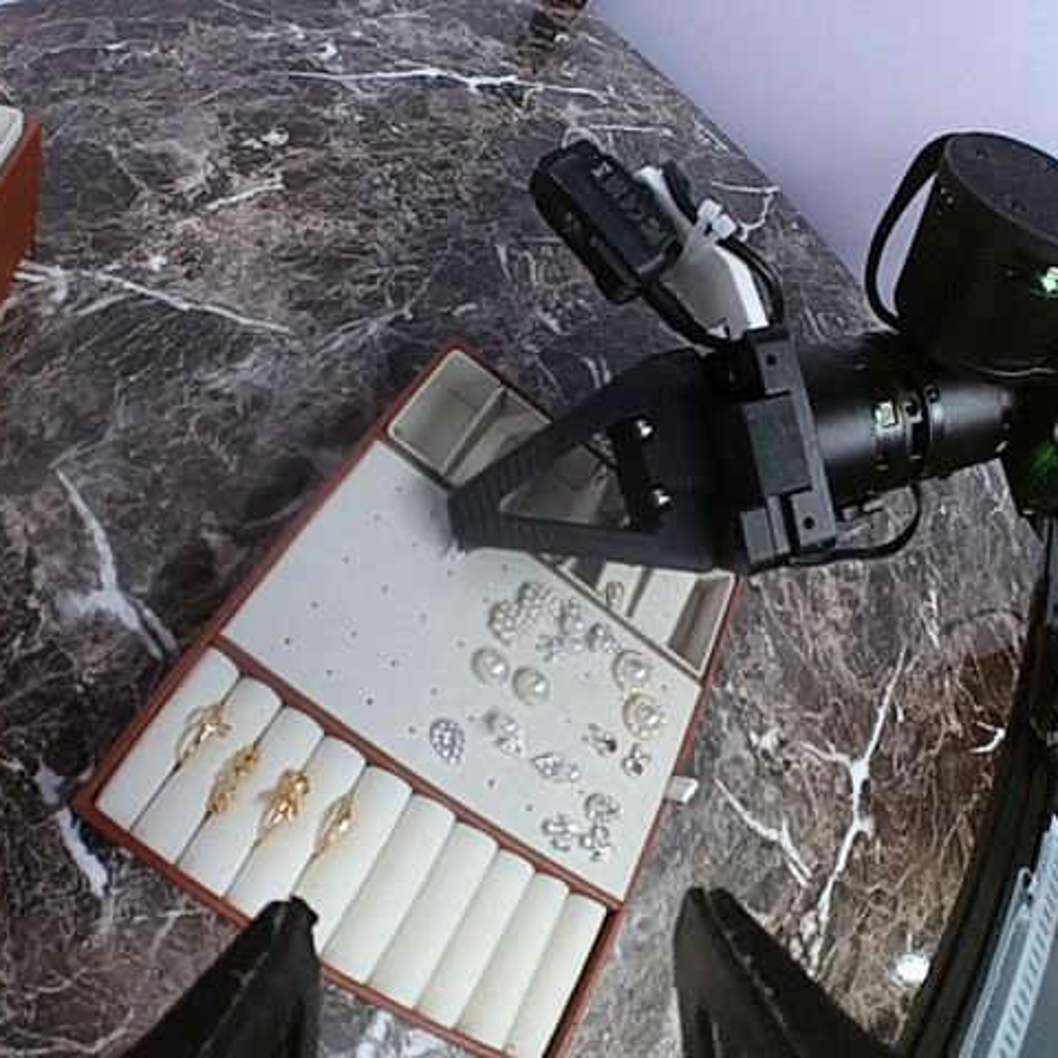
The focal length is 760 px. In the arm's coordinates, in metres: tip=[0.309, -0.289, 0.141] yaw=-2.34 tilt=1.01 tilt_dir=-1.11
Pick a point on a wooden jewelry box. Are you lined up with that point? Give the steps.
Wooden jewelry box: pixel (419, 737)
Going straight down, the gripper lands at: (286, 918)
Offset right in the image: about 0.031 m
Offset up in the image: about 0.055 m
Image right, in the arm's axes = (cos(yaw), sin(yaw)) = (cos(-2.34), sin(-2.34)) = (-0.696, -0.718)
Image up, in the arm's axes = (-sin(yaw), cos(yaw)) = (0.718, -0.696)
Move = offset right * image right + offset up * image up = 0.031 * (-0.696, -0.718) + 0.055 * (0.718, -0.696) = (0.018, -0.061) m
New position = tip + move = (0.309, -0.289) + (0.018, -0.061) = (0.327, -0.350) m
Length of the move = sqrt(0.018^2 + (-0.061)^2) = 0.064 m
Lined up (within 0.02 m)? 0.064 >= 0.02, so no
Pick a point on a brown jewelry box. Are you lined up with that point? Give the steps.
Brown jewelry box: pixel (380, 435)
Going straight down, the gripper lands at: (286, 918)
Offset right in the image: about 0.012 m
Offset up in the image: about 0.154 m
Image right, in the arm's axes = (cos(yaw), sin(yaw)) = (cos(-2.34), sin(-2.34)) = (-0.696, -0.718)
Image up, in the arm's axes = (-sin(yaw), cos(yaw)) = (0.718, -0.696)
Move = offset right * image right + offset up * image up = 0.012 * (-0.696, -0.718) + 0.154 * (0.718, -0.696) = (0.102, -0.116) m
New position = tip + move = (0.309, -0.289) + (0.102, -0.116) = (0.411, -0.405) m
Length of the move = sqrt(0.102^2 + (-0.116)^2) = 0.154 m
Lined up (within 0.02 m)? 0.154 >= 0.02, so no
